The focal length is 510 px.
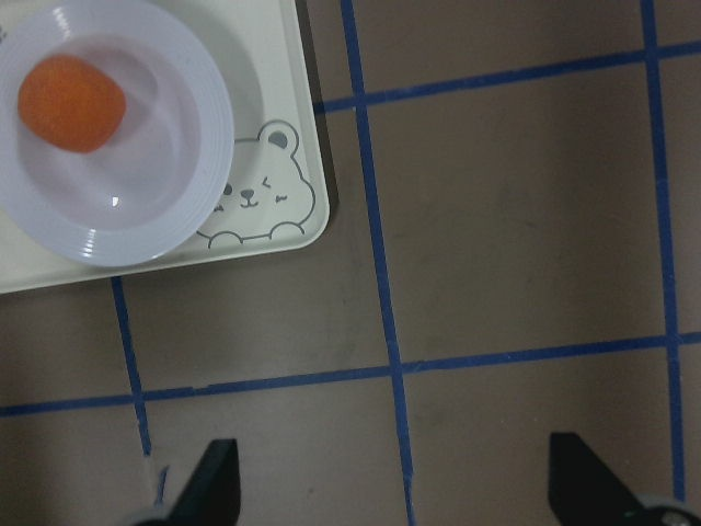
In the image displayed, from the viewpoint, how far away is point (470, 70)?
0.417 meters

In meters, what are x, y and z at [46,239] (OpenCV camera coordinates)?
(-0.273, -0.021, 0.454)

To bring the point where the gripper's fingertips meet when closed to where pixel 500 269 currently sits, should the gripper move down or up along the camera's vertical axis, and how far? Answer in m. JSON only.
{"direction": "up", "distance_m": 0.053}

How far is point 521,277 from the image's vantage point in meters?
0.436

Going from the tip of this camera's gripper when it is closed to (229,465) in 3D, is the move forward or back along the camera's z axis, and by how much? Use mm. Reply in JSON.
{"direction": "back", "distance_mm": 24}

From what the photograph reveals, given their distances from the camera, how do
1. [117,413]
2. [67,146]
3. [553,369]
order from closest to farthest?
[67,146] → [553,369] → [117,413]

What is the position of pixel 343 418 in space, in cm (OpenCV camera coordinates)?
(-0.9, 14.1, 46.5)

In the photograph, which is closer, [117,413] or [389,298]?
[389,298]

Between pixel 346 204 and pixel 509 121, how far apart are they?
15.1 cm

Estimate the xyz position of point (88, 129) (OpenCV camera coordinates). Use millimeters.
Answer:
(-211, -106, 406)

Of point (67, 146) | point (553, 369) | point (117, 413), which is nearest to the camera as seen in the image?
point (67, 146)

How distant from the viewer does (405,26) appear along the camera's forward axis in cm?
41.7

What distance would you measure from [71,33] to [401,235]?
0.317 m

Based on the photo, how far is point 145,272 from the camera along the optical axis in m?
0.462

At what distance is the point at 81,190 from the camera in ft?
1.498

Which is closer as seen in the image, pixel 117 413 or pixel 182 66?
pixel 182 66

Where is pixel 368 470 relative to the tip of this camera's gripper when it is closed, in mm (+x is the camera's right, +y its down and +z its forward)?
(3, 134, 310)

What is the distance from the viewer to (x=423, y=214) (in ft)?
1.429

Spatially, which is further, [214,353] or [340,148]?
[214,353]

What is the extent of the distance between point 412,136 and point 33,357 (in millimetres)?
407

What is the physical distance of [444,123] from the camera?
0.424 metres

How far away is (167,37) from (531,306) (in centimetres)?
38.1

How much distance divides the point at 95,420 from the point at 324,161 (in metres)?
0.326

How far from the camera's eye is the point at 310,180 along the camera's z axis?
1.437ft

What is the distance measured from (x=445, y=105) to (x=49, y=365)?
432mm

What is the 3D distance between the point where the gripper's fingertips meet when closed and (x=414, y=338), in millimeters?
294

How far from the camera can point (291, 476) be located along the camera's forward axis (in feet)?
1.561
